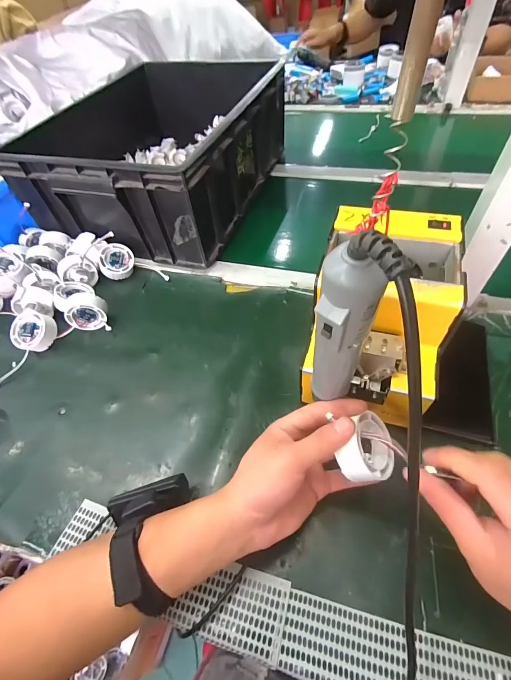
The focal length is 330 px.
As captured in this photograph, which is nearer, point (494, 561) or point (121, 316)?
point (494, 561)

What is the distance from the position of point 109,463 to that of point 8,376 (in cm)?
22.1

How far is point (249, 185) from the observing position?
654 millimetres

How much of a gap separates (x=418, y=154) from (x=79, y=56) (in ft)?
2.897

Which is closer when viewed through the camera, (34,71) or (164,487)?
(164,487)

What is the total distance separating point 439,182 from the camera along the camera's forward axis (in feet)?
2.149

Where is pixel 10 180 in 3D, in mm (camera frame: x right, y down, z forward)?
(-395, -259, 530)

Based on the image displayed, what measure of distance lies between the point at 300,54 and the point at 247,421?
134.0 cm

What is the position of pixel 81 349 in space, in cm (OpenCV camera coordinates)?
(-25.3, 1.3, 47.7)

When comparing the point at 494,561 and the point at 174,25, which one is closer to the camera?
the point at 494,561

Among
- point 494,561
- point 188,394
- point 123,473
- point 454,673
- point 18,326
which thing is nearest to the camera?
point 494,561

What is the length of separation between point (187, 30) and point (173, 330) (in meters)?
0.825

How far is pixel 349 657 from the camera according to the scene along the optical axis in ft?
0.841

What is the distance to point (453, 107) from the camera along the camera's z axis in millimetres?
819

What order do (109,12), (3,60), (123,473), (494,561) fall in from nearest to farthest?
(494,561) → (123,473) → (3,60) → (109,12)

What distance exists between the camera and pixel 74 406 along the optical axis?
1.379ft

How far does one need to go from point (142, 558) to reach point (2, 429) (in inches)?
11.51

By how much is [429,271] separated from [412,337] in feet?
0.844

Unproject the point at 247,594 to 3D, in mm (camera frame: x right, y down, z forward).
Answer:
(-7, 220, 283)

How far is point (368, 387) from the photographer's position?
0.320 meters

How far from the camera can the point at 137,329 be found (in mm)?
488

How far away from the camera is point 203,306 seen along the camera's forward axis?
50.4cm

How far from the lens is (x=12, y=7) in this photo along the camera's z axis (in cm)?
110.6
